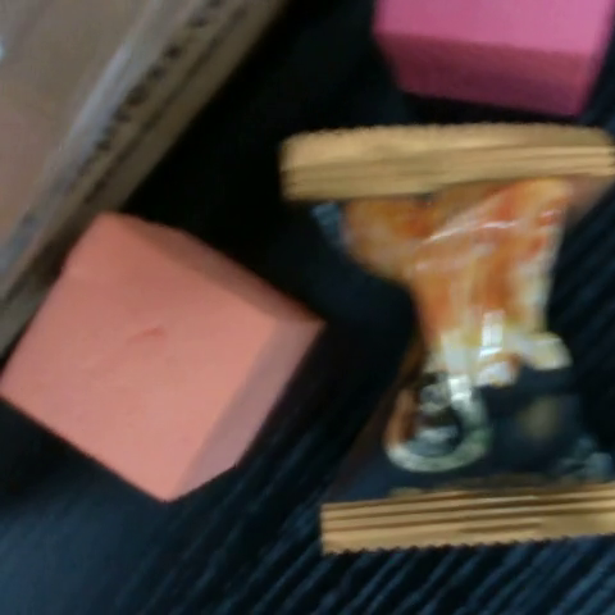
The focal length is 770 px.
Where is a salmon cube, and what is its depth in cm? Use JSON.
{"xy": [155, 352], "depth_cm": 12.6}
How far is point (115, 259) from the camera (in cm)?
12.6
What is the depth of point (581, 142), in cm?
12.6
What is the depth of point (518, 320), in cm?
12.6
